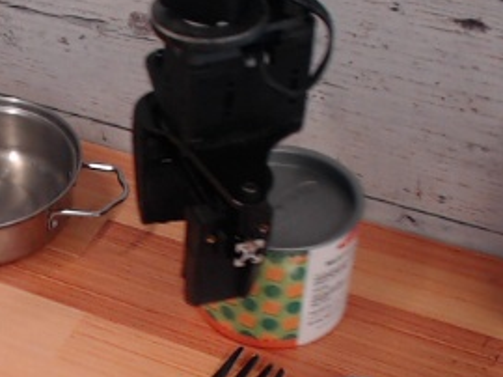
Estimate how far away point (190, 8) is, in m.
0.378
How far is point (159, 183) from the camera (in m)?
0.467
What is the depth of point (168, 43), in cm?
40.1
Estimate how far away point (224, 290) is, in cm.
43.7
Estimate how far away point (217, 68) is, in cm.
38.8
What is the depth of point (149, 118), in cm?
44.9
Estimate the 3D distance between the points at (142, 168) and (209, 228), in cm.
6.9
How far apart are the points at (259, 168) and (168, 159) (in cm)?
7.8
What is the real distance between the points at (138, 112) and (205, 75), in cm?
6.4
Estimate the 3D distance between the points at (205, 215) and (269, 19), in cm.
6.9
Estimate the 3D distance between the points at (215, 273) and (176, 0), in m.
0.103
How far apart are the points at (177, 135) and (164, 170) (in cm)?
5.3
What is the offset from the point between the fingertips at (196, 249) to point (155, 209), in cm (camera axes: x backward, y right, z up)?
-1.4, -1.6, 1.8
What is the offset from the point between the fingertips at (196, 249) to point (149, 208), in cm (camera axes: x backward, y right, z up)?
-1.3, -1.8, 1.8
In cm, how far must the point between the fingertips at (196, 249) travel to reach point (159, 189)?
3.0
